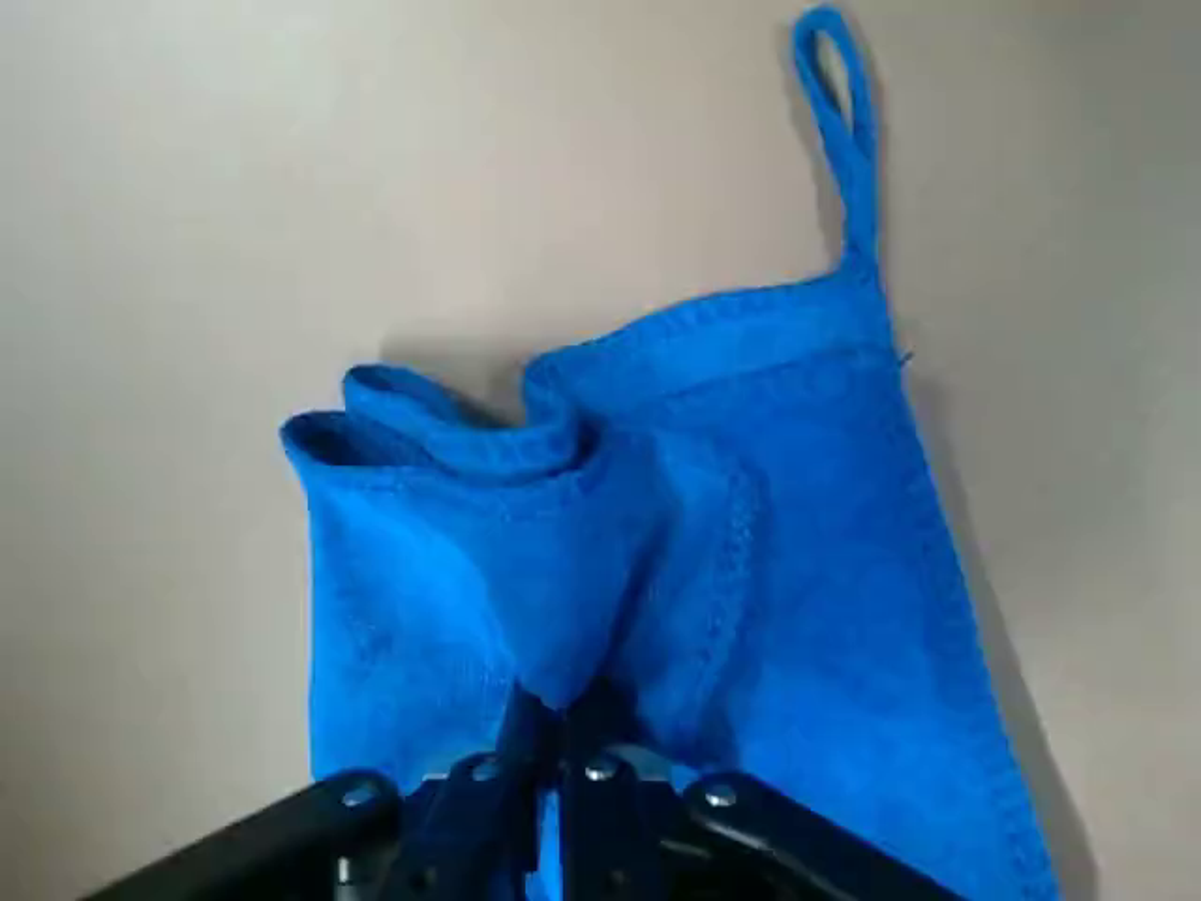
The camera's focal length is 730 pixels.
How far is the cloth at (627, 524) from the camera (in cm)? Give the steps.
Physical size ≈ 13.4 cm
Edges: (314, 598), (923, 455)
Apparent size = √((923 − 314)² + (598 − 455)²) = 626 px
Depth = focal length × physical size / apparent size = 730 × 13.4 / 626 = 15.6 cm
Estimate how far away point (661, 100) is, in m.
0.139
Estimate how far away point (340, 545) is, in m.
0.162
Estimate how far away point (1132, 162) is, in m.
0.123
